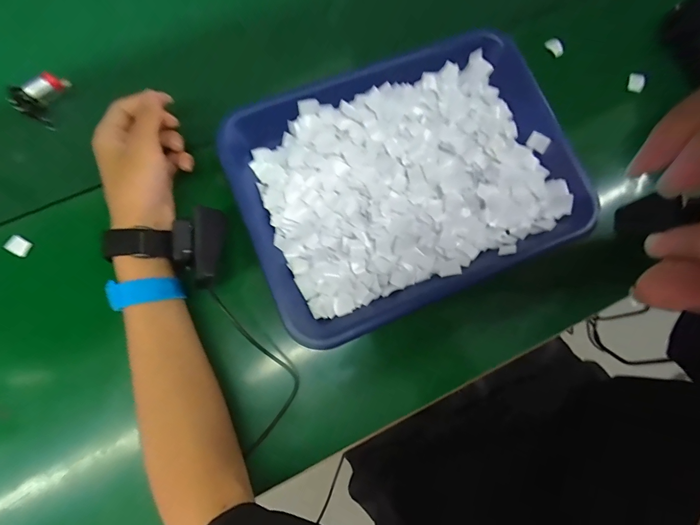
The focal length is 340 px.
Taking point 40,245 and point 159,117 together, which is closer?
point 159,117

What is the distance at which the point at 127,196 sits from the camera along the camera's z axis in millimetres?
286

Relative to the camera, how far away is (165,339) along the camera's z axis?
0.272m

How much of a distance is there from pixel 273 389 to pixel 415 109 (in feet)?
1.090

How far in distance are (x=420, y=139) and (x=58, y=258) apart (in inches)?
19.96

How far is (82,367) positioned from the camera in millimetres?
507

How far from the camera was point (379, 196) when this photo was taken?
13.75 inches

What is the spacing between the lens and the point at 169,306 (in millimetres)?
288

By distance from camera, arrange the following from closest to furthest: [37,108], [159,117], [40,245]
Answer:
[159,117], [37,108], [40,245]

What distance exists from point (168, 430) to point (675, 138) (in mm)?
337

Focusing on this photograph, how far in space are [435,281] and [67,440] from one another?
0.585 metres

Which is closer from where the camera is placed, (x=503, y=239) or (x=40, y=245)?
(x=503, y=239)

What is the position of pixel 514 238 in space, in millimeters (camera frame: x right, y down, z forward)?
(174, -26, 354)

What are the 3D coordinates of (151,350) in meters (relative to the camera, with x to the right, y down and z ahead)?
(-0.156, 0.069, 0.266)

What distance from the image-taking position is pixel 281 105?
0.346m

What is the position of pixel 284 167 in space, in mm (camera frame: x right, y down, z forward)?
(-68, -99, 349)

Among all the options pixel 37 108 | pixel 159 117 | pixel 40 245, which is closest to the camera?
pixel 159 117

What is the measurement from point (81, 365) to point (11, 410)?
0.295ft

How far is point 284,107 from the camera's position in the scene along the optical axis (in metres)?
0.347

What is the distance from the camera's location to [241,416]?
0.318 meters

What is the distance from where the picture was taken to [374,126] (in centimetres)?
36.5

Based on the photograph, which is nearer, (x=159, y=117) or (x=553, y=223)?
(x=159, y=117)

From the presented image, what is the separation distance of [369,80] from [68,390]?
0.601 meters
